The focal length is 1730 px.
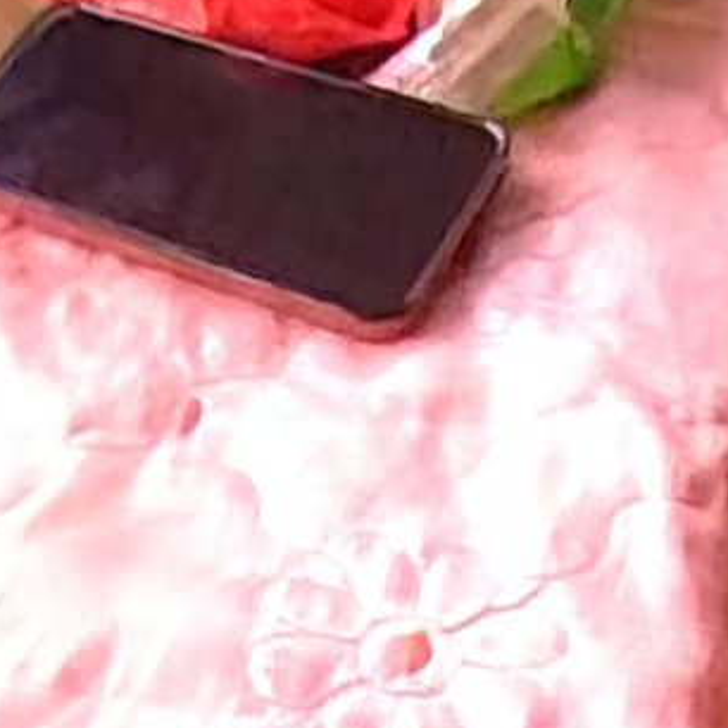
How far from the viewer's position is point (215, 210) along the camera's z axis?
48.6 centimetres

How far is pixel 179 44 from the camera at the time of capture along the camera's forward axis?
0.527 metres

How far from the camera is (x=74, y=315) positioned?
48.3 centimetres

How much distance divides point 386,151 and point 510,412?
0.097m

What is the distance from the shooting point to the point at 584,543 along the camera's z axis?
414mm

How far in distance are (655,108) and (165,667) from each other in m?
0.234

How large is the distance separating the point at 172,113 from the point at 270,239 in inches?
2.34

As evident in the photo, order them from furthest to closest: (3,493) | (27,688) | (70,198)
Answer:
(70,198)
(3,493)
(27,688)

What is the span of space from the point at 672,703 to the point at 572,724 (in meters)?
0.022

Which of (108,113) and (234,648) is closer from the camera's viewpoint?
(234,648)

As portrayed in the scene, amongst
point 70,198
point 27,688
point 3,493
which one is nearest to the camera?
point 27,688

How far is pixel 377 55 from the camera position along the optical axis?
516 mm

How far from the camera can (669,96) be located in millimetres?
524

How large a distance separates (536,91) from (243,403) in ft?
0.436

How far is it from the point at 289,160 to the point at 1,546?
14.2 centimetres

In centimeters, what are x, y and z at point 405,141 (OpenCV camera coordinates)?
(1.2, -6.4, 49.5)

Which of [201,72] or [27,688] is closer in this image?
[27,688]

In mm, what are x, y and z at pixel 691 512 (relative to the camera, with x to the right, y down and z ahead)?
(78, 35, 416)

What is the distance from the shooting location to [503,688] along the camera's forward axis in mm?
385

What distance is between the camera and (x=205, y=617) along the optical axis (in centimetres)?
40.3

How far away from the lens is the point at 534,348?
1.487 ft

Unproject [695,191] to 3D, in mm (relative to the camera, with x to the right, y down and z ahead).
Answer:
(95, -50, 496)

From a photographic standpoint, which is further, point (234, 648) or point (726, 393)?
point (726, 393)
